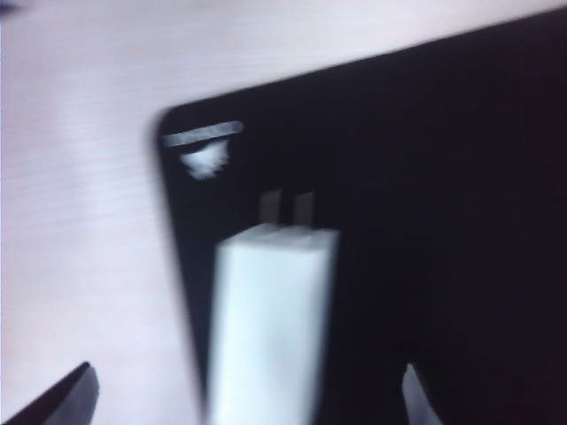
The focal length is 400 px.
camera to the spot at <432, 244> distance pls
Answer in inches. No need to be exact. About 6 in
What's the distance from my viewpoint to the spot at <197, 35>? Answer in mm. About 178 mm
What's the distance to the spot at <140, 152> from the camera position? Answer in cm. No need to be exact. About 19 cm
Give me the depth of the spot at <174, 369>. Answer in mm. About 196 mm
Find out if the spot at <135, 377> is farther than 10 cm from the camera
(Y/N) Y
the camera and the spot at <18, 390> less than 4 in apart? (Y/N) N
